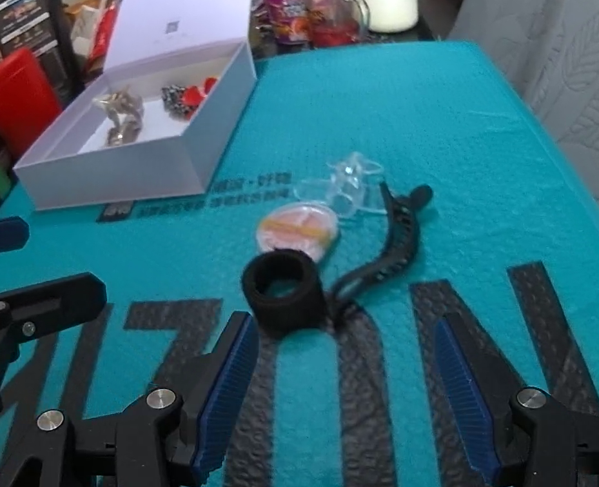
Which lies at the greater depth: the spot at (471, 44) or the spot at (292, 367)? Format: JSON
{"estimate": "spot at (471, 44)"}
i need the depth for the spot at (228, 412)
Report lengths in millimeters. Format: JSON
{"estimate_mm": 89}
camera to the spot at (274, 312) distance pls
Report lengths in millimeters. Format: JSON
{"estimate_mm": 210}
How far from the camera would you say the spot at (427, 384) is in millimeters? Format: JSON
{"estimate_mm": 182}
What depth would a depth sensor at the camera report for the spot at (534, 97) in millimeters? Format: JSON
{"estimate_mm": 446}
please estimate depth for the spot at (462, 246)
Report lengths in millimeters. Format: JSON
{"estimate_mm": 235}
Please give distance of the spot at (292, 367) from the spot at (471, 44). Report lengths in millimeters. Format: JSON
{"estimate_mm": 435}
